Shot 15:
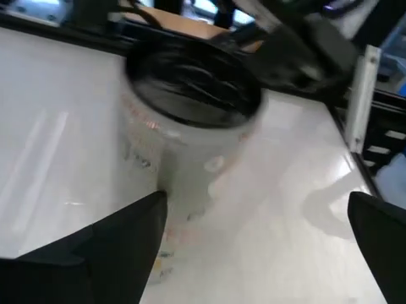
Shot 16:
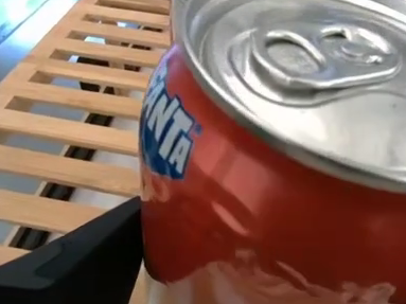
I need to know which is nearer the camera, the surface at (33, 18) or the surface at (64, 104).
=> the surface at (64, 104)
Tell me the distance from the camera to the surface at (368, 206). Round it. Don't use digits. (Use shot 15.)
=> nine centimetres
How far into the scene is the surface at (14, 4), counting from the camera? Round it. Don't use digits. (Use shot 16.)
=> two hundred twenty centimetres
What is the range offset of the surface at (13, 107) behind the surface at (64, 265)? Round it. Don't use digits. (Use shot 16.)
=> fifteen centimetres
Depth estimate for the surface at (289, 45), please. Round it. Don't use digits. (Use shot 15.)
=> fifteen centimetres
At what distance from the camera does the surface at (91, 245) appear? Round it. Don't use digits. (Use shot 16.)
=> seven centimetres
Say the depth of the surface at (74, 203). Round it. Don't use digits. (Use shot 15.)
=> twenty-two centimetres
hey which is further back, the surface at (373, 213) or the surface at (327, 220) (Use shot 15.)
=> the surface at (327, 220)
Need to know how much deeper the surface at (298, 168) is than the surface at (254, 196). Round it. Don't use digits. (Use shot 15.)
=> four centimetres
